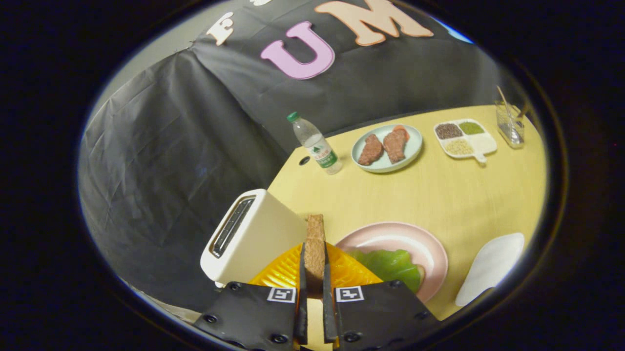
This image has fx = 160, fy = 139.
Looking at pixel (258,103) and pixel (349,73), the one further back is pixel (258,103).
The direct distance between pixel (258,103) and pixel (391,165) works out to 720 millimetres.
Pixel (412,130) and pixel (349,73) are 340 millimetres apart.
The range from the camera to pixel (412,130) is 363 millimetres.
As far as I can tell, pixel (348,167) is 457 millimetres from the camera.
